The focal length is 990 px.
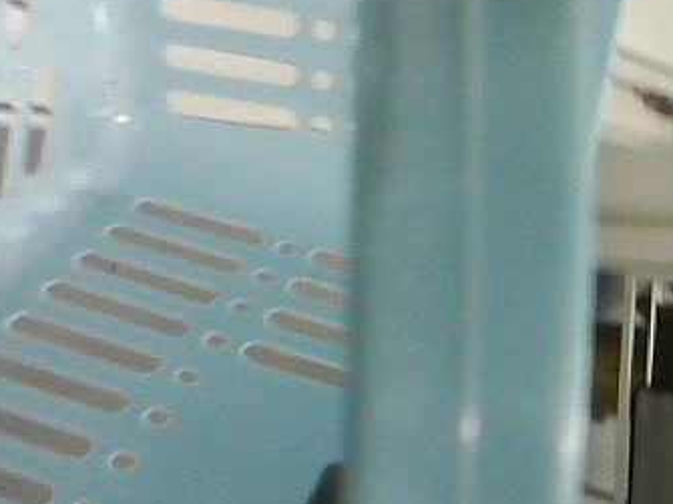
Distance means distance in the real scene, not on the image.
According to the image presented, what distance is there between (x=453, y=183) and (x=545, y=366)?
0.015 m

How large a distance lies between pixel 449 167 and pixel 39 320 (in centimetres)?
24.9

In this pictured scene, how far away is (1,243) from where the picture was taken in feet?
0.998

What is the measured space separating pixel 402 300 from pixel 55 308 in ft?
0.822

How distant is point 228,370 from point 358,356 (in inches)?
9.33

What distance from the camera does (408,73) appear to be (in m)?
0.075

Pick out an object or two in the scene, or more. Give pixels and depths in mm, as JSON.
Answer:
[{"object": "basket", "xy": [461, 243], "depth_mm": 71}]

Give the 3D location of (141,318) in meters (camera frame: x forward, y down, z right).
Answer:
(0.314, 0.021, -0.060)

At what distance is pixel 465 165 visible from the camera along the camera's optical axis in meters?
0.072

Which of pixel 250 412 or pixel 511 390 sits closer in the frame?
pixel 511 390

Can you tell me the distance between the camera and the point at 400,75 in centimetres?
7.5

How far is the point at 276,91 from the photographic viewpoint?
342 millimetres

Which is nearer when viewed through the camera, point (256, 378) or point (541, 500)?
point (541, 500)

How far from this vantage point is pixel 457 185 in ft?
0.236

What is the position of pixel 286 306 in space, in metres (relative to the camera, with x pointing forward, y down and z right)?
(0.329, 0.018, -0.017)

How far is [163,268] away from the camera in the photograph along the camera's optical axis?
1.093ft

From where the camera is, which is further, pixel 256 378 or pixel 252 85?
pixel 252 85

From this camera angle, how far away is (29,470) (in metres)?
0.268
